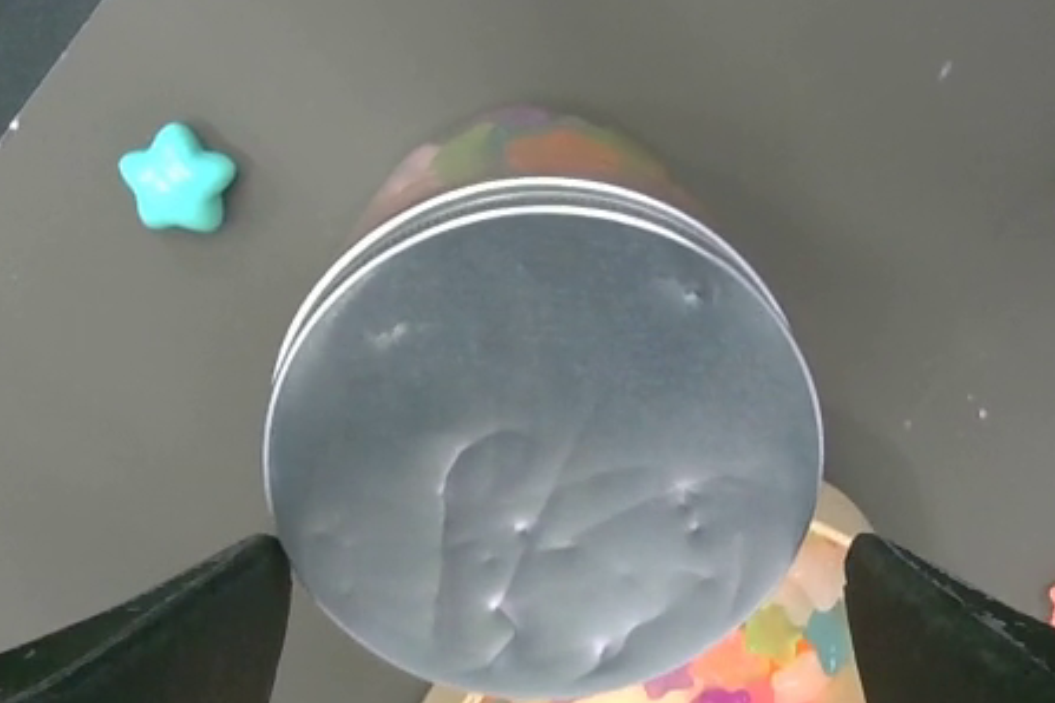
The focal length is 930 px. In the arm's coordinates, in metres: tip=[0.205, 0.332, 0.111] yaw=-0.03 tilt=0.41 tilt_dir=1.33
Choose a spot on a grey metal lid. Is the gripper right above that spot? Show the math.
Grey metal lid: at (546, 421)
Where the gripper would land: (566, 560)
Gap right in the image ≈ -0.004 m
Gap up in the image ≈ 0.026 m
Image right, in the arm's axes = (cos(yaw), sin(yaw)) = (cos(-0.03), sin(-0.03)) = (1.000, -0.030)
Image up, in the arm's axes = (-sin(yaw), cos(yaw)) = (0.030, 1.000)
Move = gap right · image right + gap up · image up = -0.004 · (1.000, -0.030) + 0.026 · (0.030, 1.000) = (-0.003, 0.026) m
Goal = tip + move = (0.205, 0.332) + (-0.003, 0.026) = (0.202, 0.358) m
Length of the move = √((-0.003)² + 0.026²) = 0.026 m
Lined up (within 0.02 m)? 0.026 ≥ 0.02, so no
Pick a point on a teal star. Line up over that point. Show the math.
Teal star: at (178, 180)
Where the gripper would land: (566, 560)
Gap right in the image ≈ -0.079 m
Gap up in the image ≈ 0.043 m
Image right, in the arm's axes = (cos(yaw), sin(yaw)) = (cos(-0.03), sin(-0.03)) = (1.000, -0.030)
Image up, in the arm's axes = (-sin(yaw), cos(yaw)) = (0.030, 1.000)
Move = gap right · image right + gap up · image up = -0.079 · (1.000, -0.030) + 0.043 · (0.030, 1.000) = (-0.078, 0.045) m
Goal = tip + move = (0.205, 0.332) + (-0.078, 0.045) = (0.127, 0.377) m
Length of the move = √((-0.078)² + 0.045²) = 0.090 m
Lined up before the move (within 0.02 m)? 0.090 ≥ 0.02, so no
